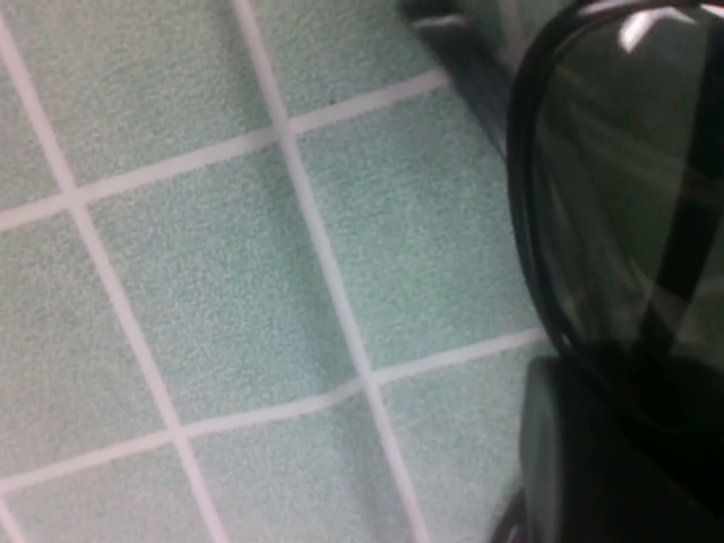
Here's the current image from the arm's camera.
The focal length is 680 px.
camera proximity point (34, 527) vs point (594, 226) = point (594, 226)
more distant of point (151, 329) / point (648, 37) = point (151, 329)
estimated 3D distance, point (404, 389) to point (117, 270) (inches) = 2.3
